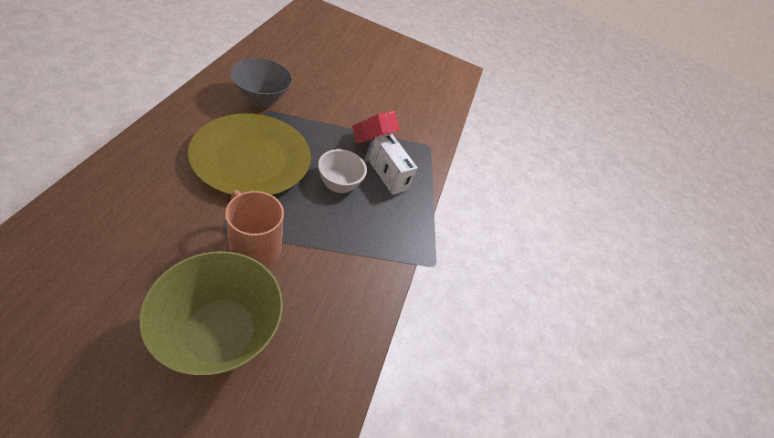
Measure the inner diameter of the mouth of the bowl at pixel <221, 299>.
17.3 centimeters
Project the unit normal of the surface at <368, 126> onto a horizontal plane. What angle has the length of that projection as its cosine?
0°
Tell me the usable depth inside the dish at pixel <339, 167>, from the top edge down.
4.1 centimeters
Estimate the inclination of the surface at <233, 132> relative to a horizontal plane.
19°
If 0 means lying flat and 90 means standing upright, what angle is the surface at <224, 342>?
0°
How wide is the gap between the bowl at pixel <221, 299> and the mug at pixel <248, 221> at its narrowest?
2.5 centimeters
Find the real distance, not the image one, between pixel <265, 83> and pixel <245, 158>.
23.6 centimeters
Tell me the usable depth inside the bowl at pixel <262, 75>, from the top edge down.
6.8 centimeters
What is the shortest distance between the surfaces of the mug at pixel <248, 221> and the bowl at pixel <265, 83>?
27.7 centimeters
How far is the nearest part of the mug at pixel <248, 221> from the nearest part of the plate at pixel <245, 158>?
3.8 centimeters
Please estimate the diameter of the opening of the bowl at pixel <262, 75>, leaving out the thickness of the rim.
12.9 centimeters
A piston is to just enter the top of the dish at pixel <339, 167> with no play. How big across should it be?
9.1 centimeters
